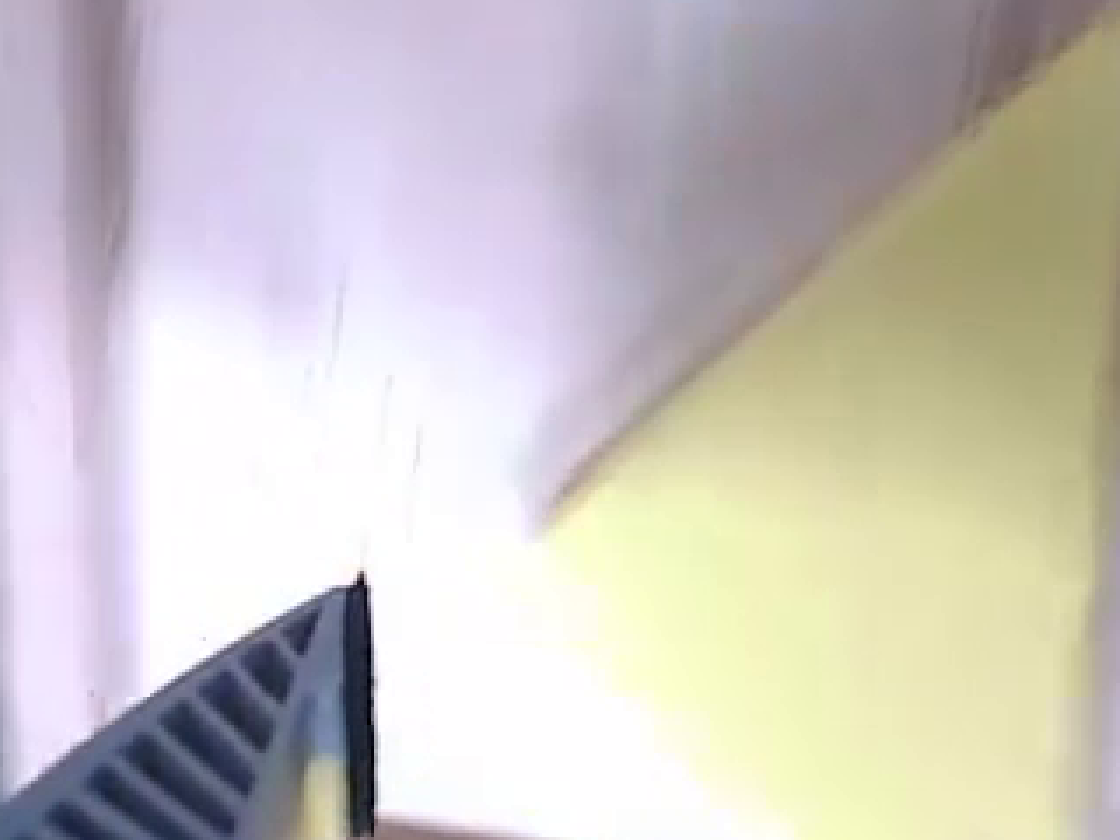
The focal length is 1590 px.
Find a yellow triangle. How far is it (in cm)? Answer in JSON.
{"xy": [831, 554], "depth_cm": 14.3}
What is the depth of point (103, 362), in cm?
15.0
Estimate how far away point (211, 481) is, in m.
0.15
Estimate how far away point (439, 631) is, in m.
0.15
